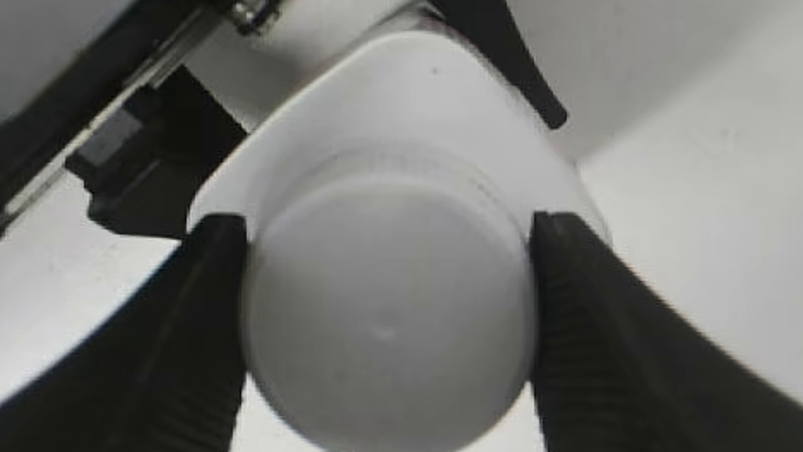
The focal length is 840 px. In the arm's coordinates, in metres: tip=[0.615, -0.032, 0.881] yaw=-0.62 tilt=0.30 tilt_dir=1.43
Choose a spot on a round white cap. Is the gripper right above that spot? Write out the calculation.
Round white cap: at (386, 315)
Spot straight below the gripper: (391, 279)
Error right in the image ≈ 0.002 m
Error up in the image ≈ 0.003 m
Image right, in the arm's axes = (cos(yaw), sin(yaw)) = (cos(-0.62), sin(-0.62)) = (0.814, -0.581)
Image up, in the arm's axes = (-sin(yaw), cos(yaw)) = (0.581, 0.814)
Move = error right × image right + error up × image up = 0.002 × (0.814, -0.581) + 0.003 × (0.581, 0.814) = (0.003, 0.001) m
New position = tip + move = (0.615, -0.032) + (0.003, 0.001) = (0.618, -0.031) m
Distance to move = √(0.003² + 0.001²) = 0.003 m
Lined up (within 0.02 m)? 0.003 < 0.02, so yes
